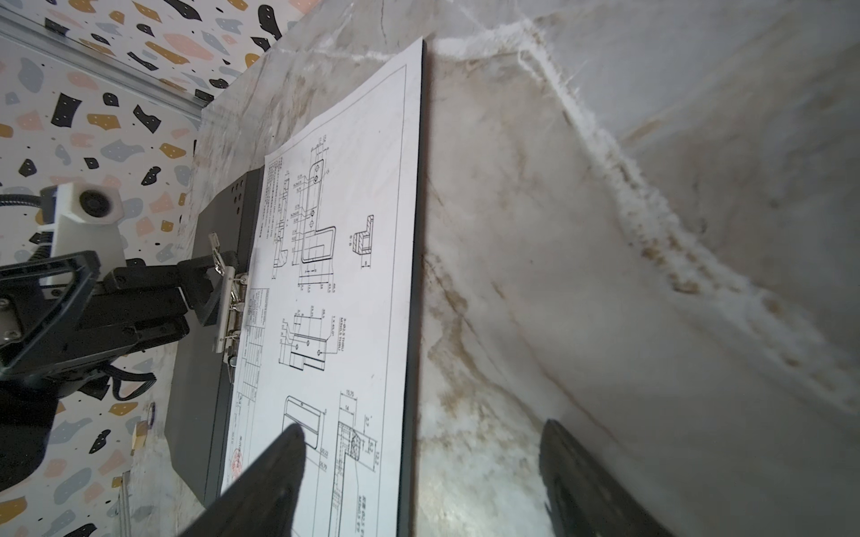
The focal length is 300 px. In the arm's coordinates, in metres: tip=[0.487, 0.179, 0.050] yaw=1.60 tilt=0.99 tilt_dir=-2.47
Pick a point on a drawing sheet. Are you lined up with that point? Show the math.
Drawing sheet: pixel (320, 364)
Where the gripper would land, going straight down: (470, 421)
Gap right in the image ≈ -0.105 m
Gap up in the image ≈ 0.018 m
Image right, in the arm's axes = (cos(yaw), sin(yaw)) = (cos(1.60), sin(1.60)) = (-0.029, 1.000)
Image up, in the arm's axes = (-sin(yaw), cos(yaw)) = (-1.000, -0.029)
Move = gap right × image right + gap up × image up = -0.105 × (-0.029, 1.000) + 0.018 × (-1.000, -0.029) = (-0.015, -0.106) m
Goal = tip + move = (0.487, 0.179) + (-0.015, -0.106) = (0.472, 0.073) m
Distance to move = √((-0.015)² + (-0.106)²) = 0.107 m
Lined up (within 0.02 m)? 0.107 ≥ 0.02, so no
